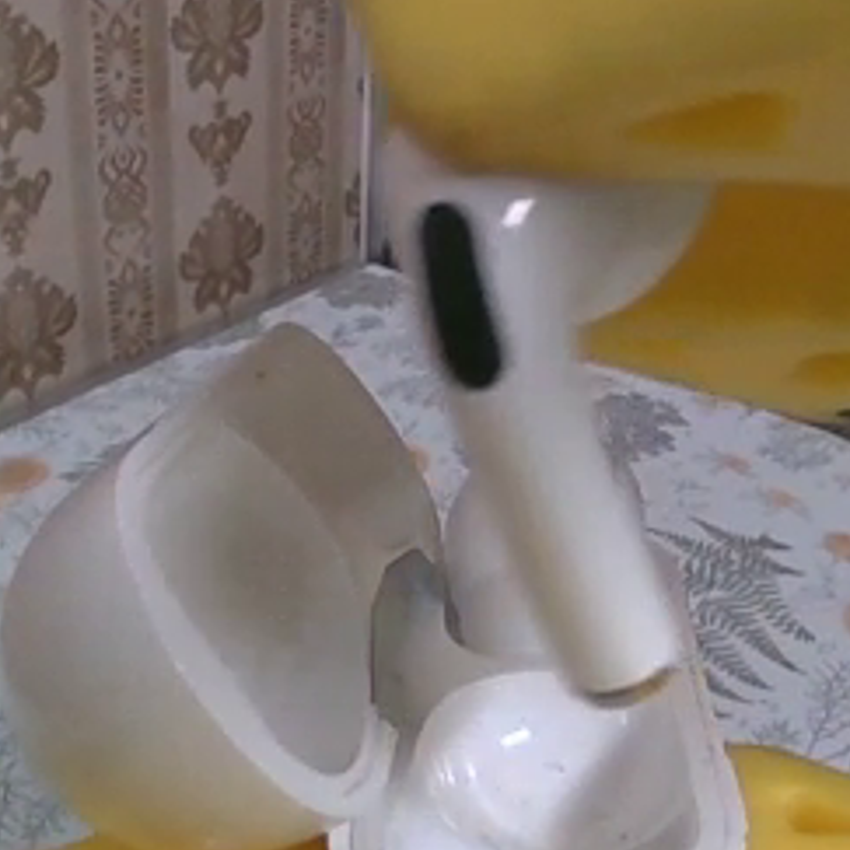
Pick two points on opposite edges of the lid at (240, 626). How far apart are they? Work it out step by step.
Real span ~ 2.1 cm
Edge pixels: (108, 467), (379, 792)
Span in the image = sqrt((379 - 108)**2 + (792 - 467)**2) = 423 px
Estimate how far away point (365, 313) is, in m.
0.807
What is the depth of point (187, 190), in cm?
77.0
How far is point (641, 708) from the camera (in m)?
0.070
